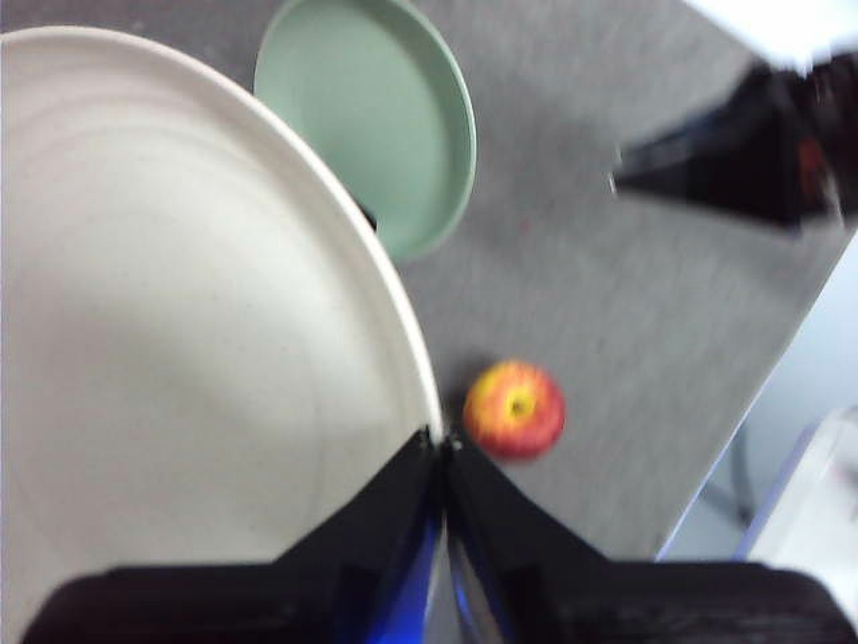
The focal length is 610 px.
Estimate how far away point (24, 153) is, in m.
0.165
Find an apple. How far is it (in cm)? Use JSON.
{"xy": [514, 403], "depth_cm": 43.2}
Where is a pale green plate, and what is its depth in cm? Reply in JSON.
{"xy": [362, 74], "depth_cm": 44.4}
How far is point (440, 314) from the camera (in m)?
0.515
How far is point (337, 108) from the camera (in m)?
0.467
